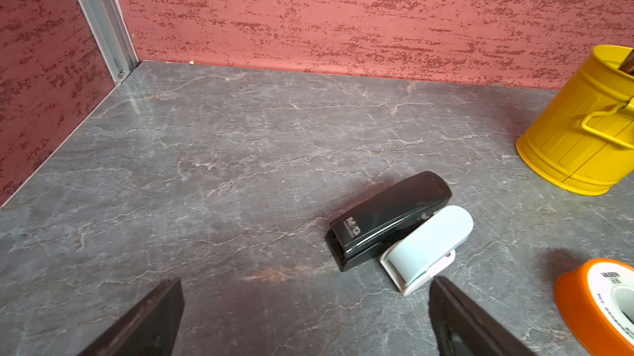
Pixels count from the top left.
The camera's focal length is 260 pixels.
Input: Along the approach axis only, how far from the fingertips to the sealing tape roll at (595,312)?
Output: 4.2 cm from the fingertips.
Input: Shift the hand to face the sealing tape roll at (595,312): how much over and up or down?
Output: Slide 19.5 cm to the right and 8.1 cm down.
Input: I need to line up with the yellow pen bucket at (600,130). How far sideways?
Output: 27.2 cm to the right, approximately.
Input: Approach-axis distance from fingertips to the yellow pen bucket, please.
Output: 15.2 cm along the approach axis.
